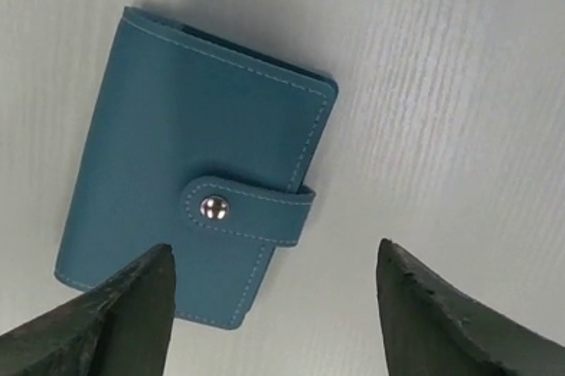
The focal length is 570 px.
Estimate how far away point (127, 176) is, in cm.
19.8
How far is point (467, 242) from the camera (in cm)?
23.1
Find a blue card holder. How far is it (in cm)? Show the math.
Location: (206, 130)
Opposite edges: (86, 142), (310, 205)
Size in the image = sqrt((310 - 86)^2 + (205 - 142)^2) = 233 px
Actual size: about 8.2 cm
Depth = focal length * actual size / size in the image = 570 * 8.2 / 233 = 20.1 cm
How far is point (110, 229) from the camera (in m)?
0.206
